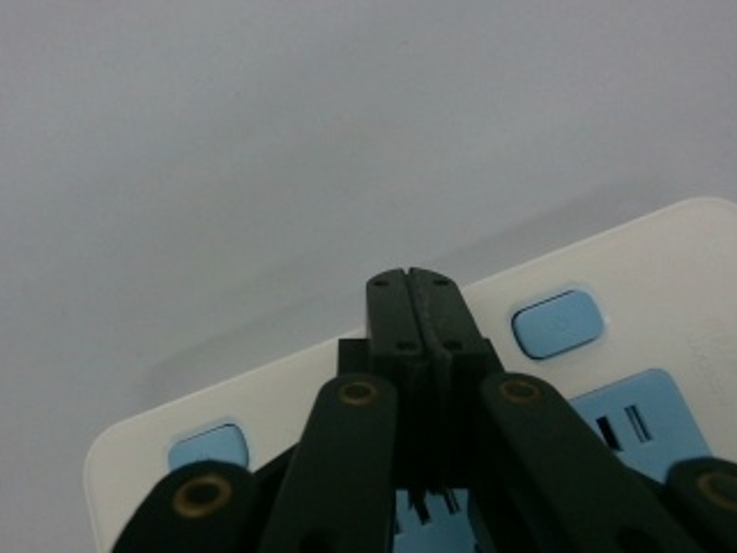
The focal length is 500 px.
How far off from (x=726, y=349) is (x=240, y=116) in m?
0.151

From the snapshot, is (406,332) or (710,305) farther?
(710,305)

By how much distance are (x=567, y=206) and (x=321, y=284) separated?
0.251 feet

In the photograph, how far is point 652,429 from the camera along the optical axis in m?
0.103

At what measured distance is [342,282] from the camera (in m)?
0.151

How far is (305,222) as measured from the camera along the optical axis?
15.6 cm

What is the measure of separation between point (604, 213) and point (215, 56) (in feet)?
0.456

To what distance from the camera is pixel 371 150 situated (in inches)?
6.25

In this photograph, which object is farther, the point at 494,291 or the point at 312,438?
the point at 494,291

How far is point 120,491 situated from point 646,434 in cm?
11.7

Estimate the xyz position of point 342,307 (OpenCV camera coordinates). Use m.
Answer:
(-0.008, 0.009, 0.149)

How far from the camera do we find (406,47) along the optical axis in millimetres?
166

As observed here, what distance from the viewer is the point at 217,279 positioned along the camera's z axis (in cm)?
15.6

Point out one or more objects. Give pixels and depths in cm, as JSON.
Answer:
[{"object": "strip", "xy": [708, 277], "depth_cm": 10.8}]

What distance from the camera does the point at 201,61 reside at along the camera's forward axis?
0.175 m

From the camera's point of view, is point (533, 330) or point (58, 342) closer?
point (533, 330)

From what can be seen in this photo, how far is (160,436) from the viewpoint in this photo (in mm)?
117

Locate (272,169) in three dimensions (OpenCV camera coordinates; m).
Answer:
(-0.031, -0.035, 0.162)
